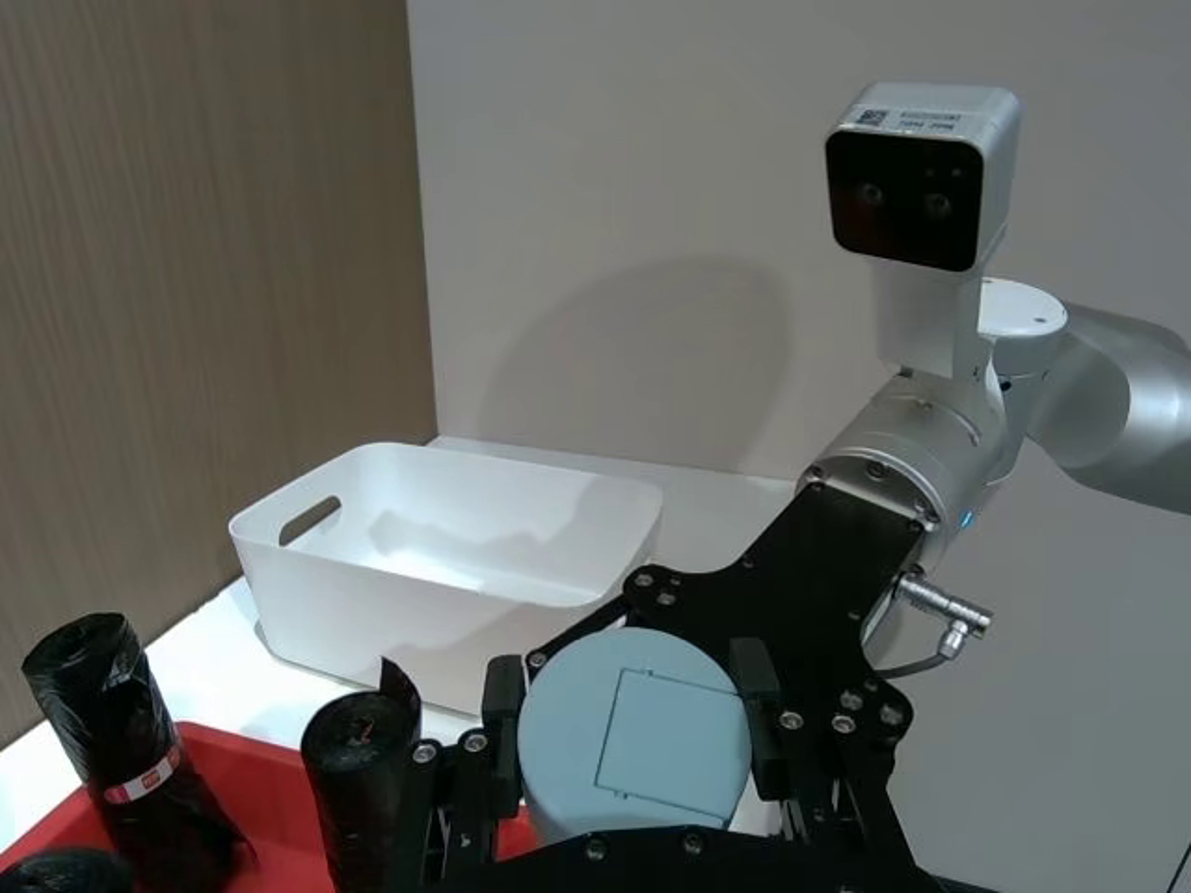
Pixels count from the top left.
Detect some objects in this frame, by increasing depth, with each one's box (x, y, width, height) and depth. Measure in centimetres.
1. black plastic bag roll: [301, 664, 120, 229]; 27.4 cm
2. black plastic bag roll: [22, 614, 222, 279]; 31.9 cm
3. red plastic tray: [0, 722, 534, 171]; 39.6 cm
4. white plastic bin: [229, 443, 433, 270]; 69.4 cm

